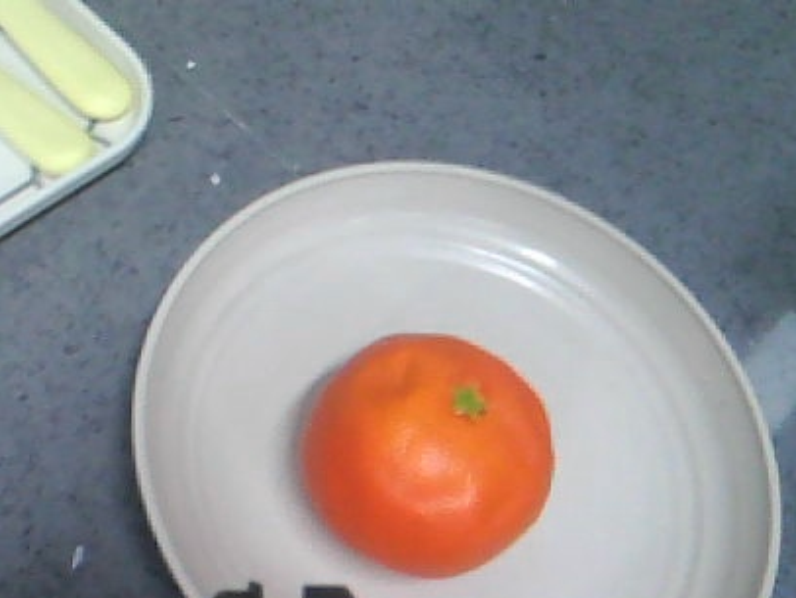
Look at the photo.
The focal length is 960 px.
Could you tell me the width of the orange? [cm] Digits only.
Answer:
6.6
